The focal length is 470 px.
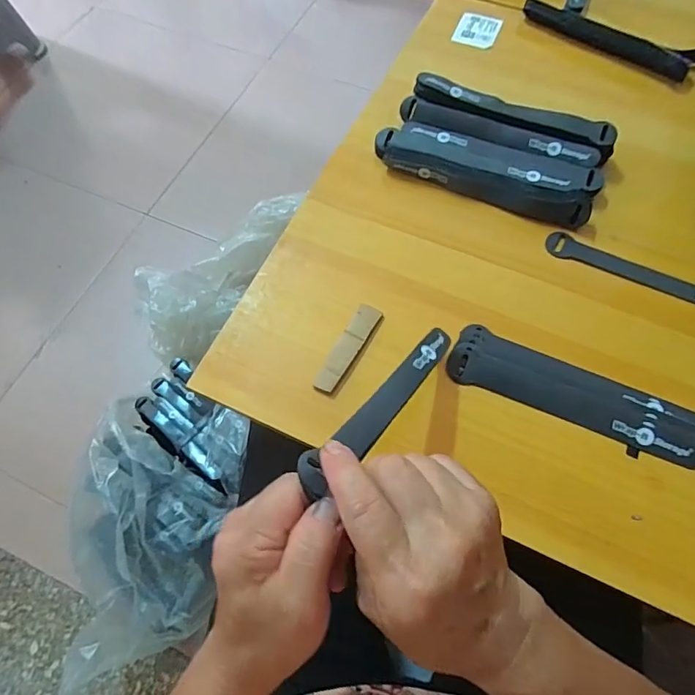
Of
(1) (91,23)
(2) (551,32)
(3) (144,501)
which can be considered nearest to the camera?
(2) (551,32)

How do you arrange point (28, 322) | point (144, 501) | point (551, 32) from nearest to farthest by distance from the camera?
point (551, 32) < point (144, 501) < point (28, 322)

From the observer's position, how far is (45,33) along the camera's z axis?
56.29 inches

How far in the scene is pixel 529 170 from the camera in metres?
0.449

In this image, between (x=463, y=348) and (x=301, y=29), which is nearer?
(x=463, y=348)

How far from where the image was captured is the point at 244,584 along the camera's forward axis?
208 millimetres

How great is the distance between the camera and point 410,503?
209 mm

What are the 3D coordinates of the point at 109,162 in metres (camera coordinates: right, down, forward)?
(-0.787, -0.611, 1.550)

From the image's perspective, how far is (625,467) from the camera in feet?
1.166

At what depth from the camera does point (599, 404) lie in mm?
371

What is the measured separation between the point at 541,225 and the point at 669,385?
0.174 m

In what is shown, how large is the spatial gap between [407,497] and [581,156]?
0.398 m

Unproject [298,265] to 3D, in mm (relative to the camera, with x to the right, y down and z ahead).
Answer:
(-44, -75, 425)

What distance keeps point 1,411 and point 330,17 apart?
1.547 metres

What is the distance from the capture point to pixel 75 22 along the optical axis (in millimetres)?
1455

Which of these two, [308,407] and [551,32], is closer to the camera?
[308,407]

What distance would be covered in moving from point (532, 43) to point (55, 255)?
1.367 meters

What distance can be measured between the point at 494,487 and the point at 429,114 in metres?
0.370

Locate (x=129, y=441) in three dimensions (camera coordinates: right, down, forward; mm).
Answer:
(-327, 141, 702)

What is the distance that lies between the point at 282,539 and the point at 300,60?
1830 millimetres

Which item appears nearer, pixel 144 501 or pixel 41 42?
pixel 144 501

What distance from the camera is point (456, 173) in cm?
45.4

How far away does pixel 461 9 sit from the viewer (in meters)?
0.586
